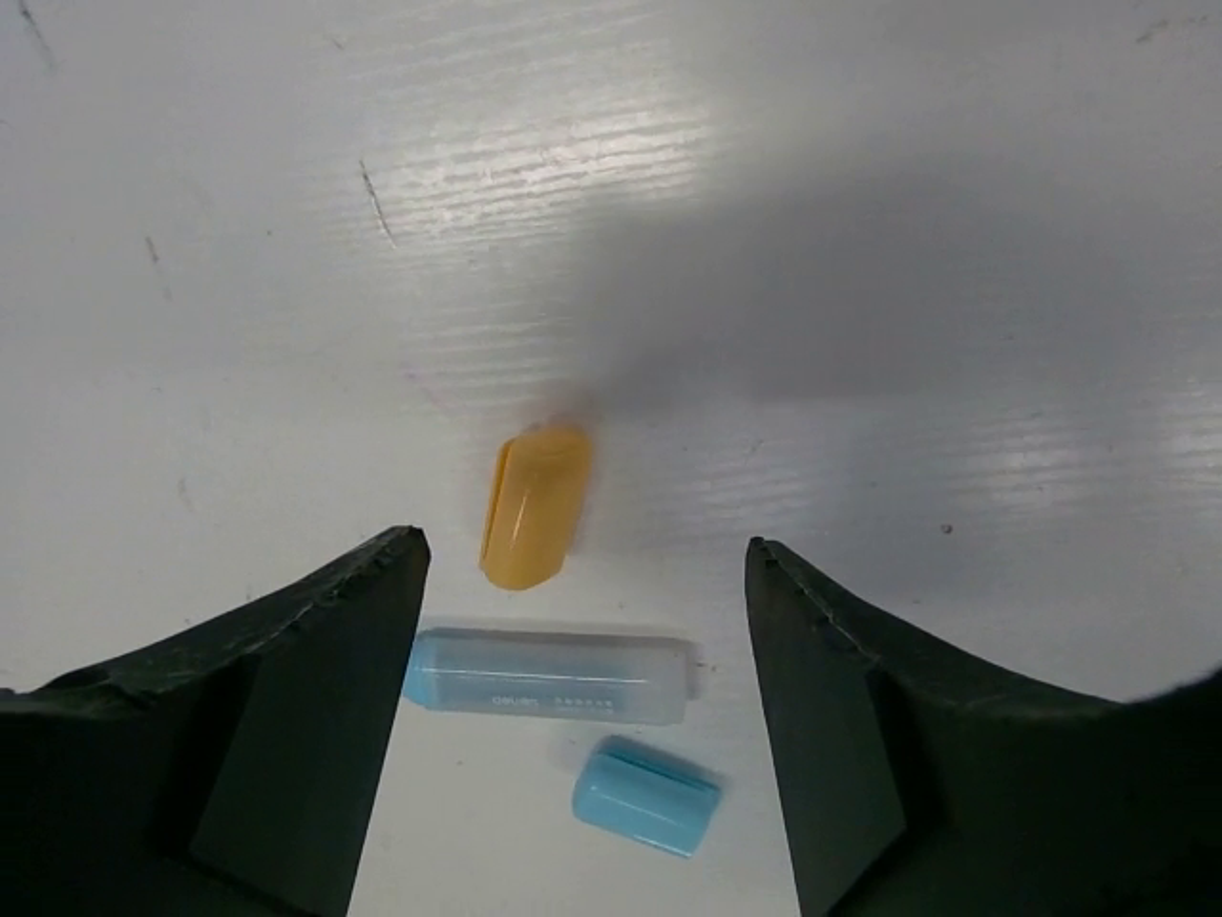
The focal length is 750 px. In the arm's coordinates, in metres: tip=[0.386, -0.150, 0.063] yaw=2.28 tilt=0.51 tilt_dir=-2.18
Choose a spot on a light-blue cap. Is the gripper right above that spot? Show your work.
Light-blue cap: at (631, 793)
Going straight down, the gripper lands at: (614, 460)
Offset right in the image ≈ 0.006 m
Offset up in the image ≈ -0.103 m
Image right, in the arm's axes = (cos(yaw), sin(yaw)) = (cos(2.28), sin(2.28)) = (-0.651, 0.759)
Image up, in the arm's axes = (-sin(yaw), cos(yaw)) = (-0.759, -0.651)
Move = offset right × image right + offset up × image up = 0.006 × (-0.651, 0.759) + (-0.103) × (-0.759, -0.651) = (0.074, 0.072) m
New position = tip + move = (0.386, -0.150) + (0.074, 0.072) = (0.460, -0.078) m
Length of the move = √(0.074² + 0.072²) = 0.103 m
Lined up (within 0.02 m)? 0.103 ≥ 0.02, so no
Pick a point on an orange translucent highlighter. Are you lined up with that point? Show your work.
Orange translucent highlighter: at (537, 501)
Going straight down, the gripper lands at: (614, 460)
Offset right in the image ≈ -0.016 m
Offset up in the image ≈ -0.005 m
Image right, in the arm's axes = (cos(yaw), sin(yaw)) = (cos(2.28), sin(2.28)) = (-0.651, 0.759)
Image up, in the arm's axes = (-sin(yaw), cos(yaw)) = (-0.759, -0.651)
Move = offset right × image right + offset up × image up = -0.016 × (-0.651, 0.759) + (-0.005) × (-0.759, -0.651) = (0.014, -0.009) m
New position = tip + move = (0.386, -0.150) + (0.014, -0.009) = (0.400, -0.159) m
Length of the move = √(0.014² + (-0.009)²) = 0.017 m
Lined up (within 0.02 m)? 0.017 < 0.02, so yes
